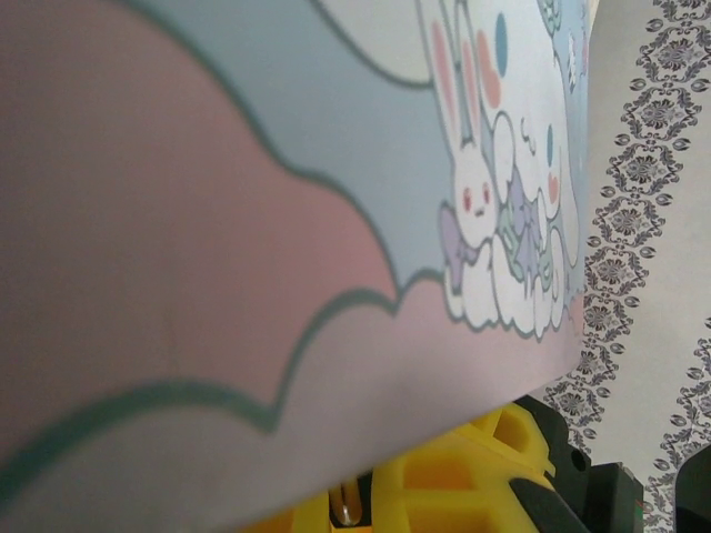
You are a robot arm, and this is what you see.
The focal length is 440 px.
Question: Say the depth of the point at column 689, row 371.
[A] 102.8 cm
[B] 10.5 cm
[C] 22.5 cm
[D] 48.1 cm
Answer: D

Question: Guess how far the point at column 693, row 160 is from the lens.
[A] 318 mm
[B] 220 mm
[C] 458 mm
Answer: C

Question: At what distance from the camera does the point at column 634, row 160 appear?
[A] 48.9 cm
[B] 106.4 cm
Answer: A

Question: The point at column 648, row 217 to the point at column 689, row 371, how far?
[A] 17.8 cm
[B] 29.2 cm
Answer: A

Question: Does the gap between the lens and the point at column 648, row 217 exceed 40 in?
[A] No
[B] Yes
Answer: A

